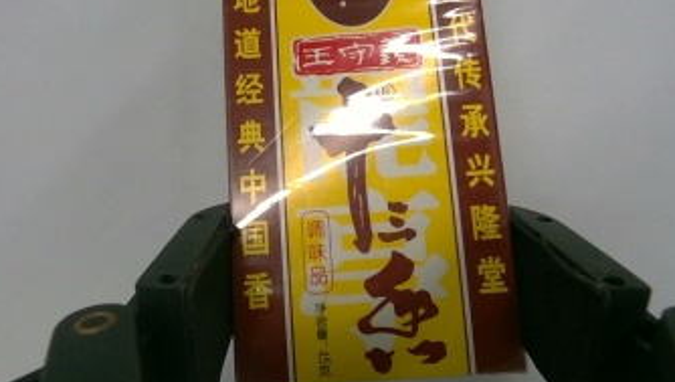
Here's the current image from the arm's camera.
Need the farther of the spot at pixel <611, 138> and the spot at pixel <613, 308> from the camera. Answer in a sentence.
Of the two, the spot at pixel <611, 138> and the spot at pixel <613, 308>, the farther is the spot at pixel <611, 138>.
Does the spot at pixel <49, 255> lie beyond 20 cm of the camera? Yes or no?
no
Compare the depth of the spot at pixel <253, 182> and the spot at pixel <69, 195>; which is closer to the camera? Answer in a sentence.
Out of the spot at pixel <253, 182> and the spot at pixel <69, 195>, closest to the camera is the spot at pixel <253, 182>.
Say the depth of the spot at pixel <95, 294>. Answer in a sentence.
Relative to the camera, the spot at pixel <95, 294> sits at a depth of 12.7 cm.
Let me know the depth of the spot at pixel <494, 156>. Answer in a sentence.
The distance between the camera and the spot at pixel <494, 156> comes out to 8.5 cm.
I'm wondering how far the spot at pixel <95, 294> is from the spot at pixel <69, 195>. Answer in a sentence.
From the spot at pixel <69, 195> to the spot at pixel <95, 294> it is 3.2 cm.
